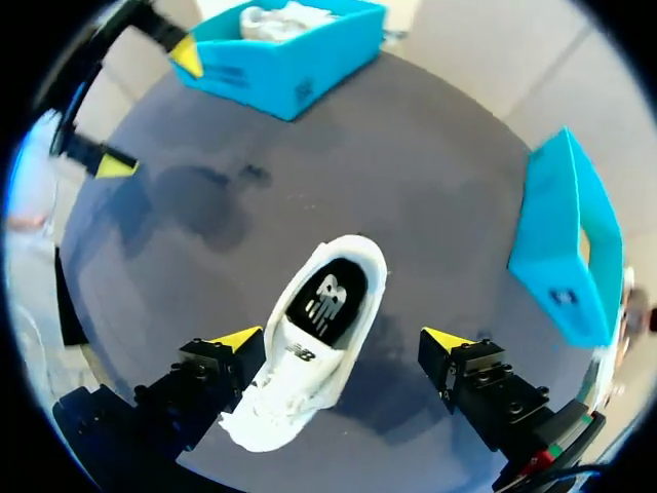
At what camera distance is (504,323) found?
10.22 inches

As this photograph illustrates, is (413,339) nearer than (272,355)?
No

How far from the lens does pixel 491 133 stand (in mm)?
317

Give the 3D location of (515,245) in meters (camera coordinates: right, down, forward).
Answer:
(0.282, -0.011, 0.271)

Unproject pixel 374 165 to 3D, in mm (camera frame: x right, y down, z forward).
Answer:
(43, -120, 280)

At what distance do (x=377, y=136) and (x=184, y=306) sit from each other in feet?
1.221

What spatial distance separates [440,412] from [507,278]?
0.759 feet

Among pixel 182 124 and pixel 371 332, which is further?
pixel 182 124

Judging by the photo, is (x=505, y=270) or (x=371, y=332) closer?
(x=371, y=332)

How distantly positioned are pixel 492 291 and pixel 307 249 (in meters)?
0.274

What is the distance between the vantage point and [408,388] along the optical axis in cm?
23.8

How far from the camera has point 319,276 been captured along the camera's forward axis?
20.7 centimetres

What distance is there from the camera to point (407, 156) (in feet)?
0.941

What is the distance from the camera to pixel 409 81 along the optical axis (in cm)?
32.0

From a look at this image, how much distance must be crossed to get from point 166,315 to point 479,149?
0.584 m

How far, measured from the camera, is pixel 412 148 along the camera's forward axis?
29.0cm

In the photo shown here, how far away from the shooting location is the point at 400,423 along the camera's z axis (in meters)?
0.228
